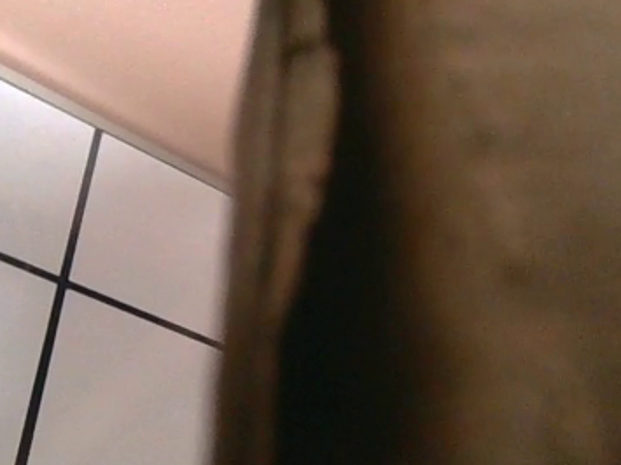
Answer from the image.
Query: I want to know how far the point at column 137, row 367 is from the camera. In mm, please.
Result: 255
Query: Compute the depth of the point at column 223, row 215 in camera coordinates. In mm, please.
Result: 349
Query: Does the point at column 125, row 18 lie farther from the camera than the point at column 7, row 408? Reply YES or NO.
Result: YES.
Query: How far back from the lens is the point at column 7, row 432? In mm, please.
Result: 206
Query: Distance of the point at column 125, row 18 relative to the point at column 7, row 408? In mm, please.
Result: 197
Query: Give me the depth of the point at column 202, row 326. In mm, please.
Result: 292
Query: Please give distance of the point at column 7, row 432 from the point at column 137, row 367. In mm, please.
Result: 59
